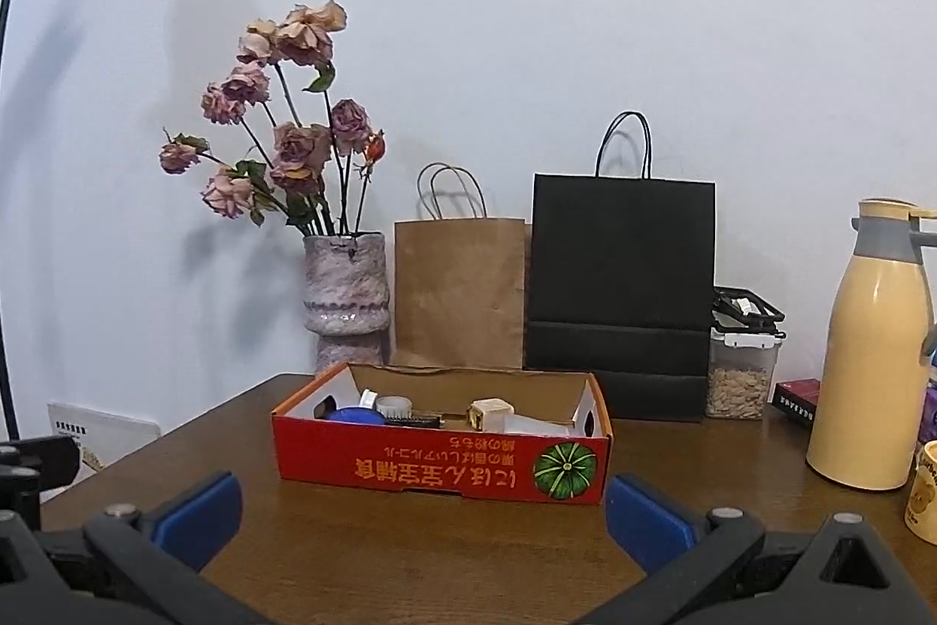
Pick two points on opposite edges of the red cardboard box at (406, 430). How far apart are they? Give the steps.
Actual size ≈ 32.2 cm
Endpoints: (273, 425), (610, 439)
Size in the image = √((610 - 273)² + (439 - 425)²) = 337 px
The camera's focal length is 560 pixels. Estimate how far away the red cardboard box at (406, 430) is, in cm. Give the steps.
Distance from the camera = focal length × actual size / size in the image = 560 × 32.2 / 337 = 53.5 cm
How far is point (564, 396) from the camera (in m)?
0.70
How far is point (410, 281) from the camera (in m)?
0.85
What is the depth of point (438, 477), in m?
0.52
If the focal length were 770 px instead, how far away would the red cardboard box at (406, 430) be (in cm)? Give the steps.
Distance from the camera = focal length × actual size / size in the image = 770 × 32.2 / 337 = 73.6 cm
